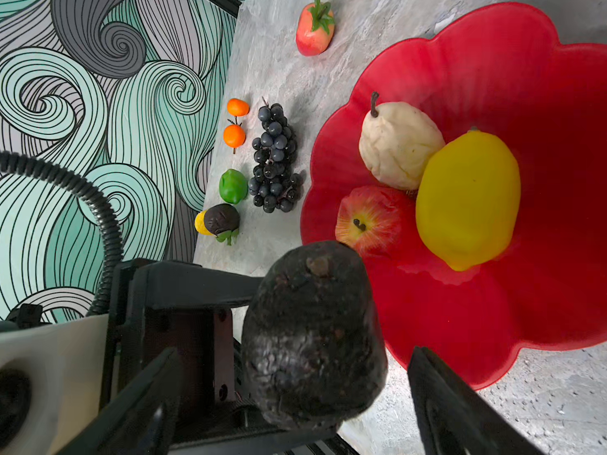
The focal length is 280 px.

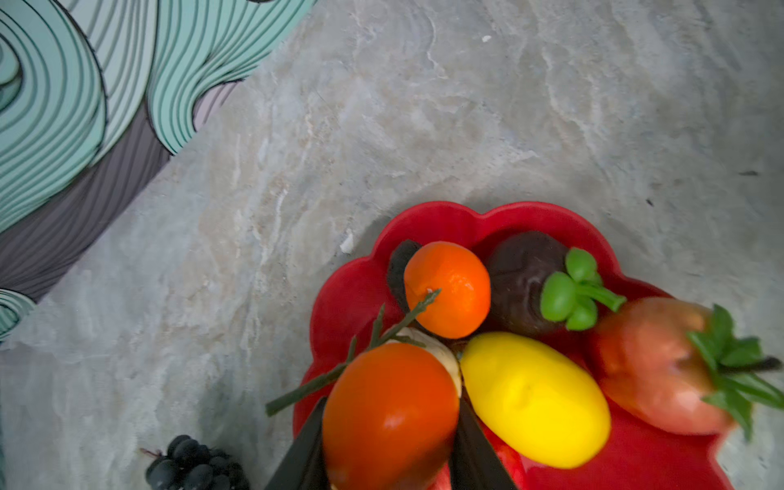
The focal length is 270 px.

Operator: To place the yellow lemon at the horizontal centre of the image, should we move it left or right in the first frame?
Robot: left
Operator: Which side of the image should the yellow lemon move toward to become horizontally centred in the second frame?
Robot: left
